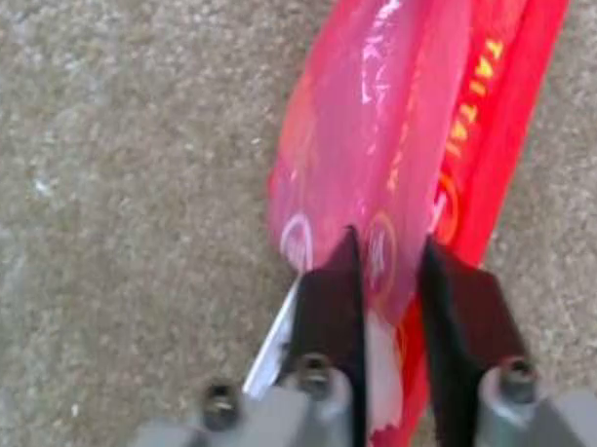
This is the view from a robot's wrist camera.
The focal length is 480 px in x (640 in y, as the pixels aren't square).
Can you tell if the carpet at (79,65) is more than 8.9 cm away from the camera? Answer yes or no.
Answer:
yes
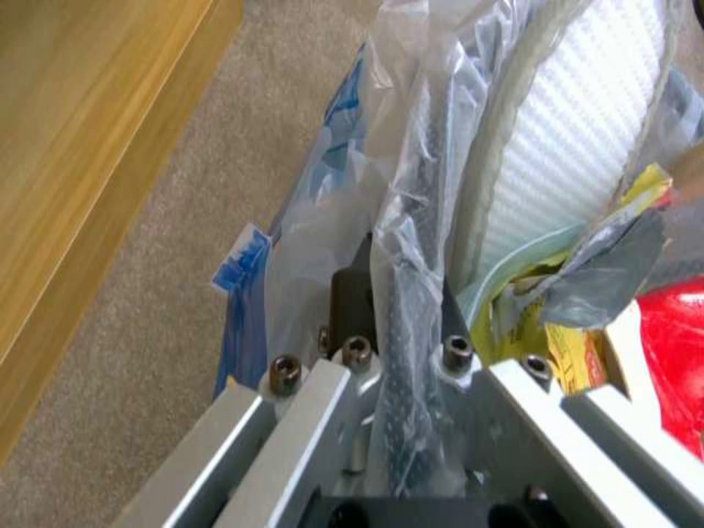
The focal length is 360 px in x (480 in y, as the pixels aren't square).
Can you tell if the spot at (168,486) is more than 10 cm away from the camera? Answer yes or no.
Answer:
no
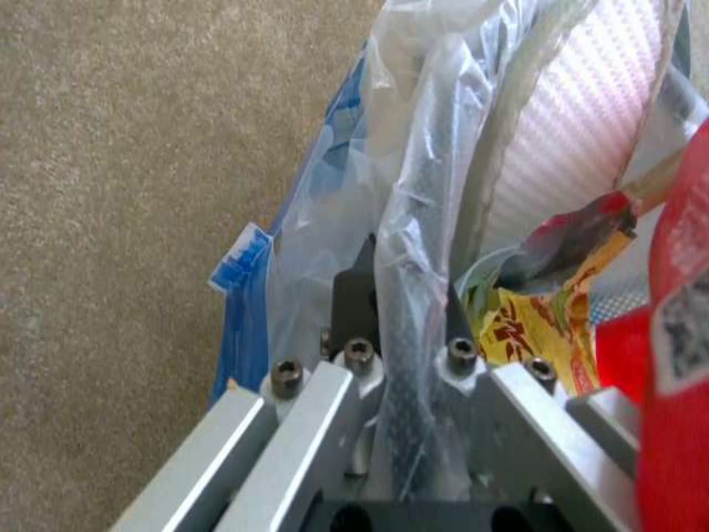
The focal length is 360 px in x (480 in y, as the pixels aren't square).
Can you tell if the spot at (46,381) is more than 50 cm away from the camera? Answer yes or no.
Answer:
no
